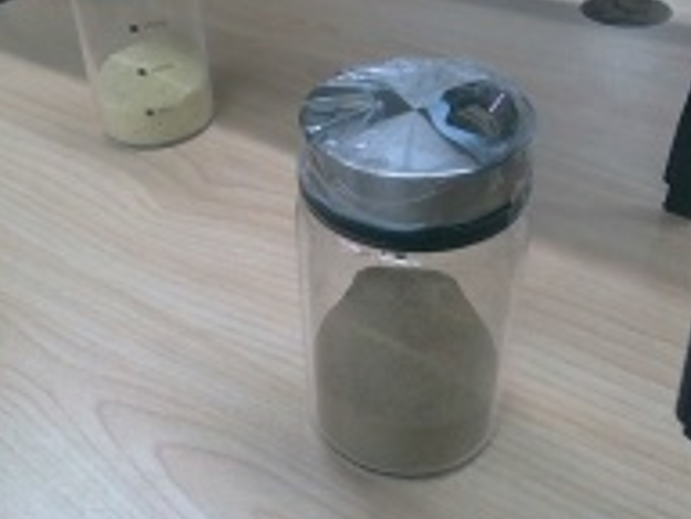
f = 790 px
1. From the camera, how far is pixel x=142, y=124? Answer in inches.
about 15.9in
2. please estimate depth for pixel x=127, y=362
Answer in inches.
about 11.7in
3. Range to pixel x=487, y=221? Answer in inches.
about 7.8in
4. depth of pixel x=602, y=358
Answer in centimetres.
about 29.7cm
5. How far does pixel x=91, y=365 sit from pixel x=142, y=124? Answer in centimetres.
about 15.6cm
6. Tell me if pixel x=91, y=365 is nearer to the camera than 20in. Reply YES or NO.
YES
